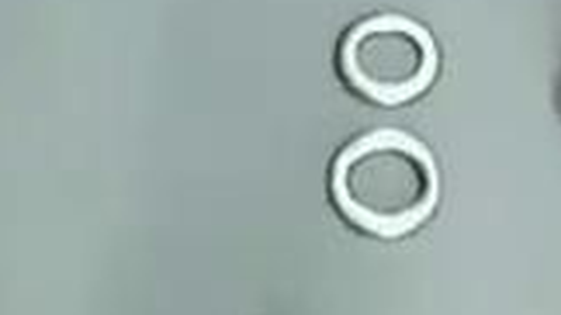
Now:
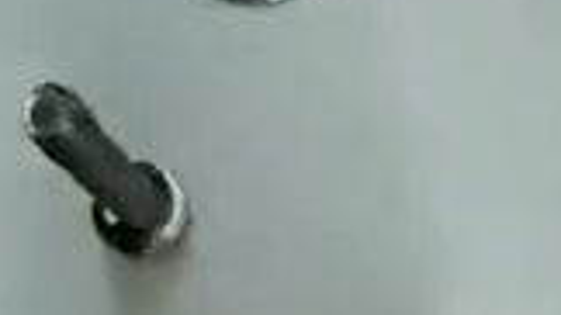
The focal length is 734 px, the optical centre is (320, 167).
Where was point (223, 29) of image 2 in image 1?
[344, 250]
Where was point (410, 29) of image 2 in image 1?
[487, 278]
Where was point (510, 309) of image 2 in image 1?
out of view
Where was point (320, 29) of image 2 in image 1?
[419, 266]
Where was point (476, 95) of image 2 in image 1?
out of view
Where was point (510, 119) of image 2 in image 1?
out of view
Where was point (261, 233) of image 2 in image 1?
out of view
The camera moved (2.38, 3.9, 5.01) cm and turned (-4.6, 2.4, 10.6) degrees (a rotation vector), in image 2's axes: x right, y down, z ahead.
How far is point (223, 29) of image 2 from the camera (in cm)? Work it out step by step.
Same point in image 1: (344, 250)
Lens distortion: small
Without the rotation = (344, 250) rotated by (4.6, -2.4, -10.6) degrees = (323, 188)
Shift in y = 188 − 29 = 159 px
Pixels from centre = 188 − 167 = 21 px
Depth = (focal length × move down − pixels from centre × move ahead) ÷ shift = (734 × 3.9 − 21 × 5.01) ÷ 159 = (2862.6 − 105.21) ÷ 159 = 2757.39 ÷ 159 = 17.3 cm
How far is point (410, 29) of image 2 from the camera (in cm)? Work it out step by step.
Same point in image 1: (487, 278)
Lens distortion: small
Without the rotation = (487, 278) rotated by (4.6, -2.4, -10.6) degrees = (466, 189)
Shift in y = 189 − 29 = 160 px
Pixels from centre = 189 − 167 = 22 px
Depth = (focal length × move down − pixels from centre × move ahead) ÷ shift = (734 × 3.9 − 22 × 5.01) ÷ 160 = (2862.6 − 110.22) ÷ 160 = 2752.38 ÷ 160 = 17.2 cm
